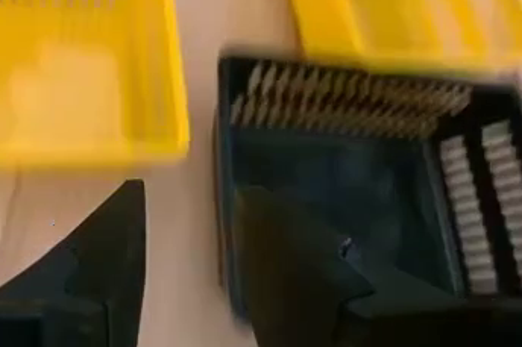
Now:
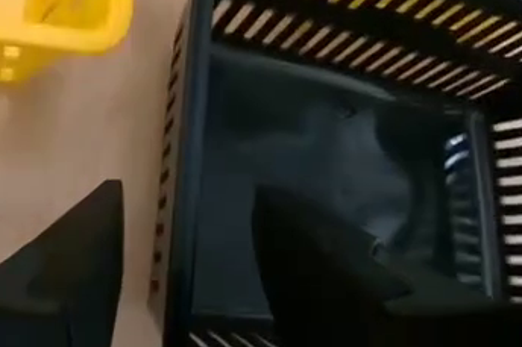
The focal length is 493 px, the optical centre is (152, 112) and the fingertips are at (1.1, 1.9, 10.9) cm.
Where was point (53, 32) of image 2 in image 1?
[144, 145]
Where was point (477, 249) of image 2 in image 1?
[444, 236]
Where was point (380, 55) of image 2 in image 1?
[347, 120]
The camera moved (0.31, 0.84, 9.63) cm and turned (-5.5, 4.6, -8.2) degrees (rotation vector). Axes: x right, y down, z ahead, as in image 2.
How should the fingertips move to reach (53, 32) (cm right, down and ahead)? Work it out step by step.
Same point in image 1: (144, 145)
Lens distortion: small
With the camera's turn undone = (144, 145) rotated by (5.5, -4.6, 8.2) degrees = (103, 93)
Disparity in y = 93 - 32 = 61 px
Pixels from centre = 93 - 112 = -19 px
Depth = (focal length * move down - pixels from centre * move ahead) / disparity = (493 * 0.84 - (-19) * 9.63) / 61 = (414.12 - (-182.97)) / 61 = 597.09 / 61 = 9.8 cm
Right of the camera = (x - centre x) * depth / focal length = (53 - 152) * 9.8 / 493 = -2.0 cm
Down from the camera = (y - centre y) * depth / focal length = (32 - 112) * 9.8 / 493 = -1.6 cm
Offset = (right, down, depth) - fingertips = (-2.0, -1.6, 9.8) - (1.1, 1.9, 10.9) = (-3.1, -3.5, -1.1) cm
Between the fingers? no
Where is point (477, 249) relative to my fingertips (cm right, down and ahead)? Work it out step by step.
Same point in image 1: (444, 236)
Lens distortion: small
With the camera's turn undone = (444, 236) rotated by (5.5, -4.6, 8.2) degrees = (371, 218)
Disparity in x = 371 - 477 = -106 px
Pixels from centre = 371 - 152 = 219 px
Depth = (focal length * move right - pixels from centre * move ahead) / disparity = (493 * 0.31 - 219 * 9.63) / (-106) = (152.83 - 2108.97) / (-106) = -1956.14 / (-106) = 18.5 cm
Right of the camera = (x - centre x) * depth / focal length = (477 - 152) * 18.5 / 493 = 12.2 cm
Down from the camera = (y - centre y) * depth / focal length = (249 - 112) * 18.5 / 493 = 5.1 cm
Offset = (right, down, depth) - fingertips = (12.2, 5.1, 18.5) - (1.1, 1.9, 10.9) = (11.1, 3.2, 7.6) cm
Between the fingers? no
